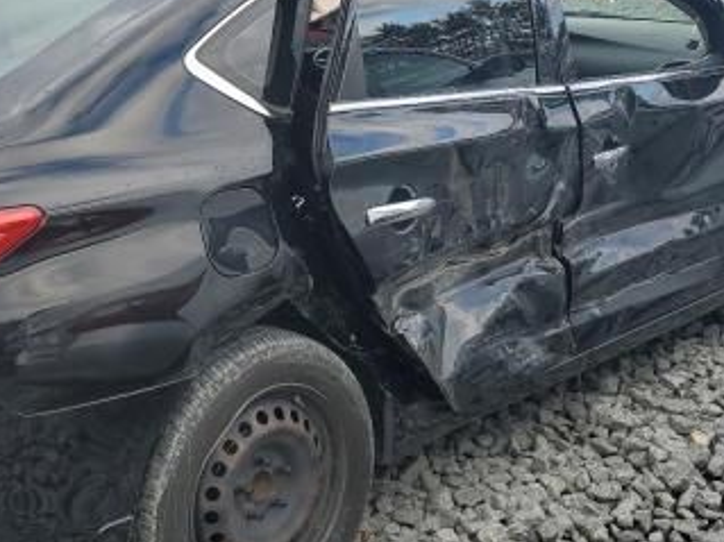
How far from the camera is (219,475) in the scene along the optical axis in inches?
87.8

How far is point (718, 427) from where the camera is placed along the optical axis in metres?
3.45

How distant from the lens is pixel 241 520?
2.31 metres

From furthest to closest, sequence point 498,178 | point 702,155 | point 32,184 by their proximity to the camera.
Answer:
point 702,155 → point 498,178 → point 32,184

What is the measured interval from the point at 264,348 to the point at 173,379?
241 mm

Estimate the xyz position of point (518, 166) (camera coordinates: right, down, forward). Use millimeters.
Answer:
(394, -268, 2759)

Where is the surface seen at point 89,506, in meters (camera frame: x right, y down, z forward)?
(-0.52, 0.45, 1.97)

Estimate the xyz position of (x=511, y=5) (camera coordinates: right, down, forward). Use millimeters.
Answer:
(396, -712, 2871)

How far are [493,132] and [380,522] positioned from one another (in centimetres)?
107

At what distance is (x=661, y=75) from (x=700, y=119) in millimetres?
194

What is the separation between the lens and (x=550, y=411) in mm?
3465

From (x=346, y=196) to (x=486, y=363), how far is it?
666 millimetres

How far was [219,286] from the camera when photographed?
2.08 m

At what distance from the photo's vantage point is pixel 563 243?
117 inches

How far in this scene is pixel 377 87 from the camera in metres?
2.48

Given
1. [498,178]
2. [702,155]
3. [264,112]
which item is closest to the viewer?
[264,112]

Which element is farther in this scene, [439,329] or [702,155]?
[702,155]

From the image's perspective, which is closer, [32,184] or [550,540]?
[32,184]

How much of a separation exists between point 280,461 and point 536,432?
1196 millimetres

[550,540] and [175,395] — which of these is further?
[550,540]

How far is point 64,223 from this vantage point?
73.0 inches

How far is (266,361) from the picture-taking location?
2192 mm

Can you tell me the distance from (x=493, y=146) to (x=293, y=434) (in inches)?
34.8
